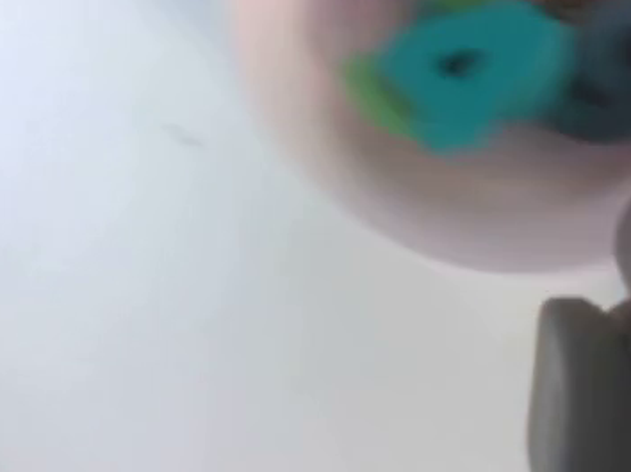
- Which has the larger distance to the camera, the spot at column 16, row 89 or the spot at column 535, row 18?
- the spot at column 16, row 89
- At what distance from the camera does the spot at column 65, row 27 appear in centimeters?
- 28.0 cm
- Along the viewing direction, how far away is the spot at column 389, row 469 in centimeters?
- 27.7 cm
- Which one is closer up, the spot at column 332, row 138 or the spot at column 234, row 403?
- the spot at column 332, row 138
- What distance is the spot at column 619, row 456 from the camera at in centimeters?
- 8.2 cm
